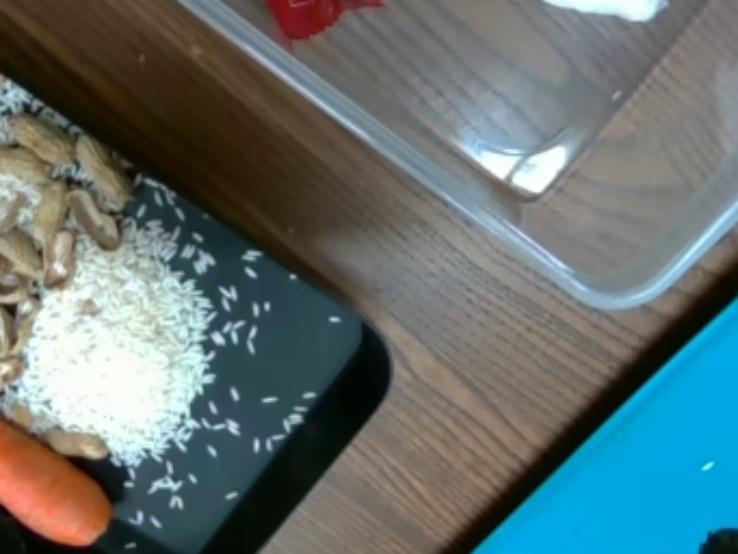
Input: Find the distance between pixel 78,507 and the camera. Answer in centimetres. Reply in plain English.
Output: The distance between the lens and pixel 78,507 is 29.7 centimetres.
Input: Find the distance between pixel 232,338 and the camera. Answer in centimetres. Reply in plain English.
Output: The distance between the lens and pixel 232,338 is 29.8 centimetres.
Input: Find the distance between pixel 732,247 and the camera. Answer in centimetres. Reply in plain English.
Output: The distance between the lens and pixel 732,247 is 29.8 centimetres.
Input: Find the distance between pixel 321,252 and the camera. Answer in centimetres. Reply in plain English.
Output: The distance between the lens and pixel 321,252 is 29.3 centimetres.
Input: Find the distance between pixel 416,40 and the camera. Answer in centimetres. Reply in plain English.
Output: The distance between the lens and pixel 416,40 is 27.1 centimetres.
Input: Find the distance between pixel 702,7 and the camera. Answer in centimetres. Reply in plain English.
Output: The distance between the lens and pixel 702,7 is 27.1 centimetres.
